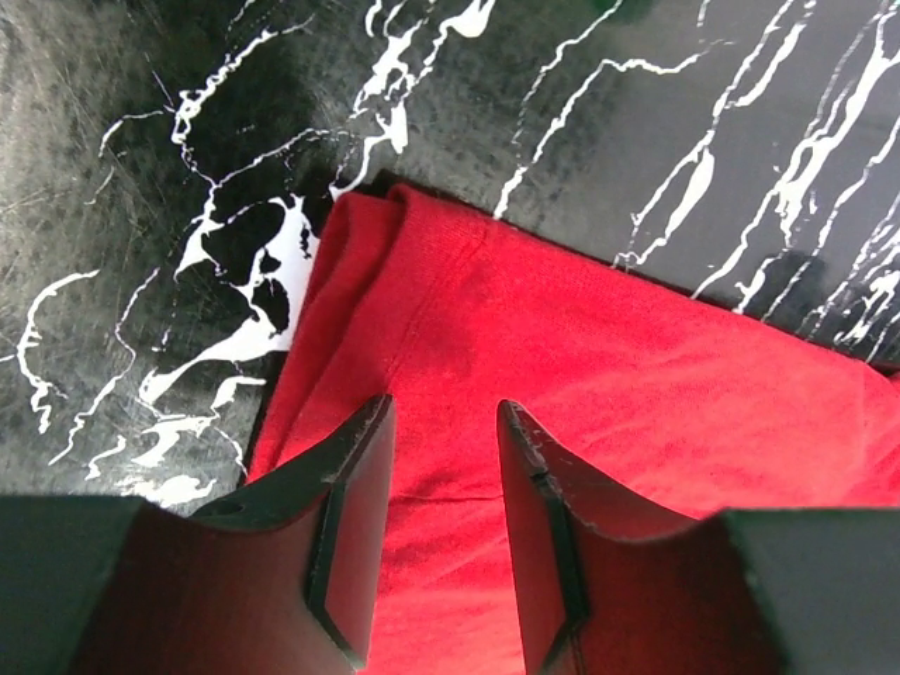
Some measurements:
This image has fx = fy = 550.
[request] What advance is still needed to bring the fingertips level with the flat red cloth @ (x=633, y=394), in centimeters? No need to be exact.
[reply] 4 cm.
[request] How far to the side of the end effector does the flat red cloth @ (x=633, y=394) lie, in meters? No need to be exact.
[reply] 0.07 m right.
